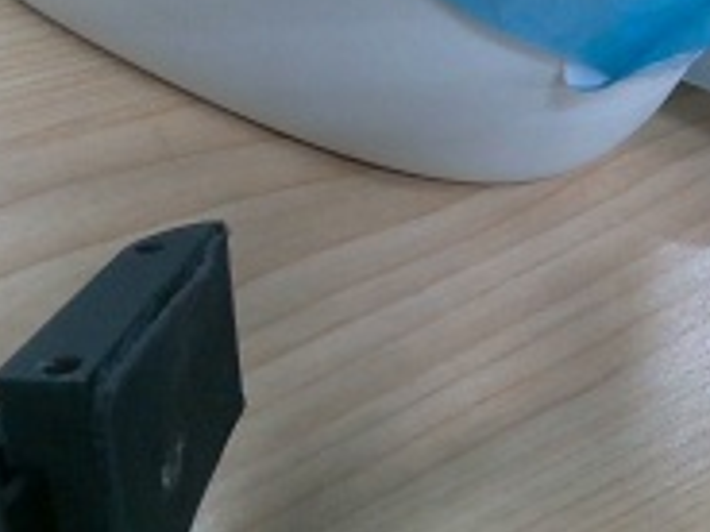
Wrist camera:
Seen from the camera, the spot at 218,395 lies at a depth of 10 cm.
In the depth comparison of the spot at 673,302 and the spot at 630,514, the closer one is the spot at 630,514.
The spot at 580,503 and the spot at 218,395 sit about 6 cm from each other.
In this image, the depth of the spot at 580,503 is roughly 13 cm.
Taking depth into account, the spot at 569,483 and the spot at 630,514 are 1 cm apart.
